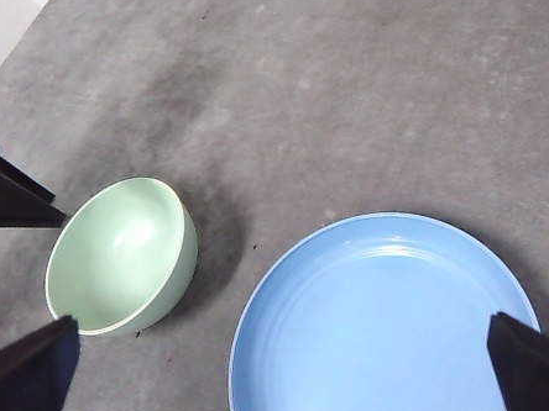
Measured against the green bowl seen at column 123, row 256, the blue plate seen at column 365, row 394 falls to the right in the image.
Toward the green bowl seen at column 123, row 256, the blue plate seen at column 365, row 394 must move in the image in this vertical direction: up.
